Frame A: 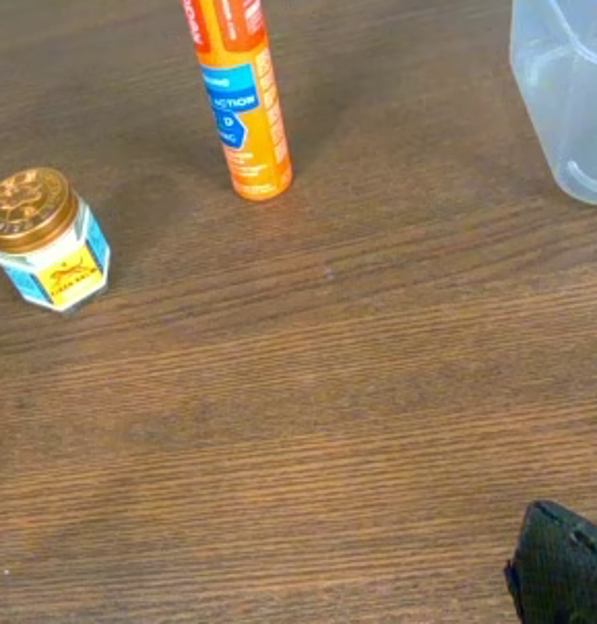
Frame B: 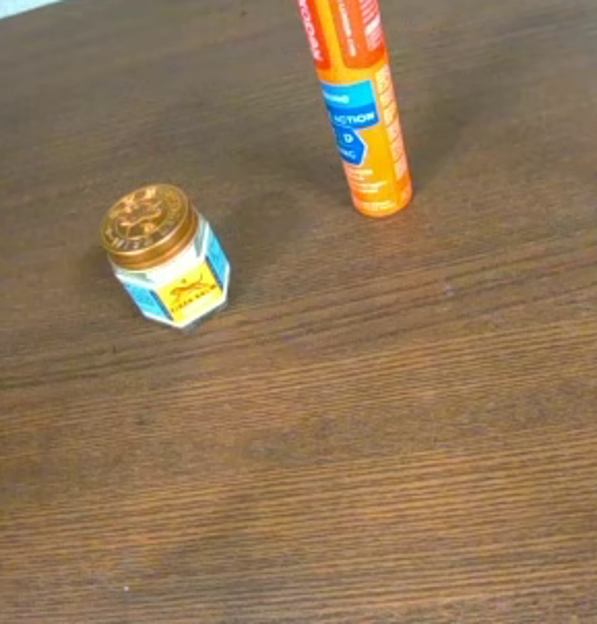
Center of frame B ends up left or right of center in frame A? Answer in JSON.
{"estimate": "left"}
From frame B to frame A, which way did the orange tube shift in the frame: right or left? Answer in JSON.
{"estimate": "left"}
